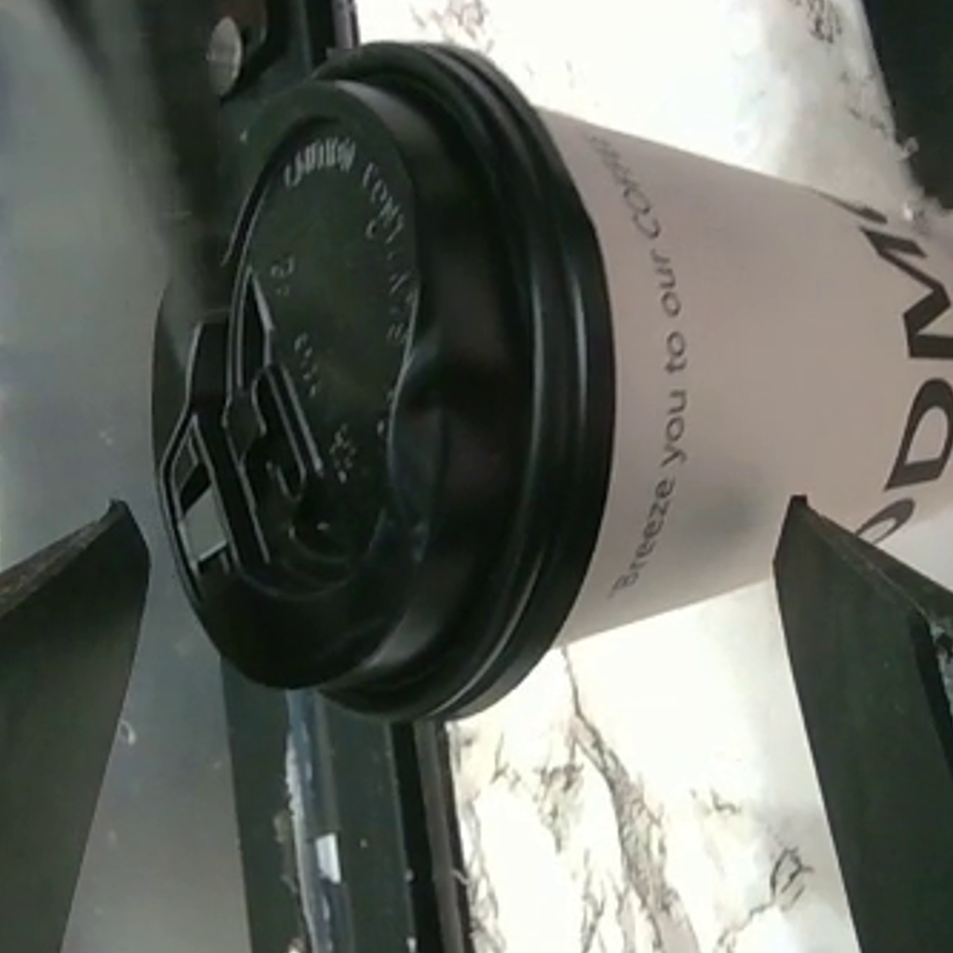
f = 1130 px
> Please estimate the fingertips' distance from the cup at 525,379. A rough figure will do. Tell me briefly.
4 cm away.
